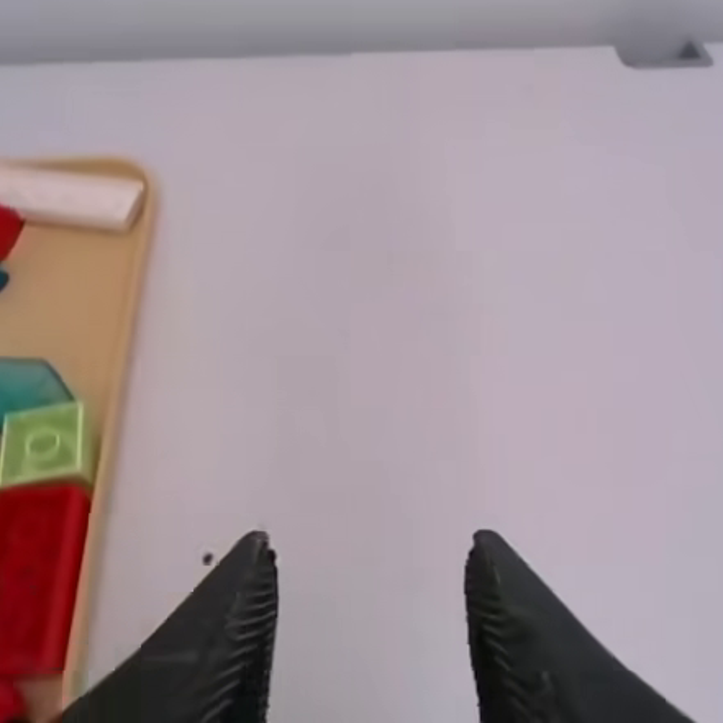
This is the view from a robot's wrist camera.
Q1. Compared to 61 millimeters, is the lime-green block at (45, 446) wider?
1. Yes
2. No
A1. 2. No

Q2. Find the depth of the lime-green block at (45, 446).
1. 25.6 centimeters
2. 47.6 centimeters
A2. 1. 25.6 centimeters

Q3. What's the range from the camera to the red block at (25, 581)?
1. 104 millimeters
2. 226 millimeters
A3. 2. 226 millimeters

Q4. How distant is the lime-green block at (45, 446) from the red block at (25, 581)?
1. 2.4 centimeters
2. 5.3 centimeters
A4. 2. 5.3 centimeters

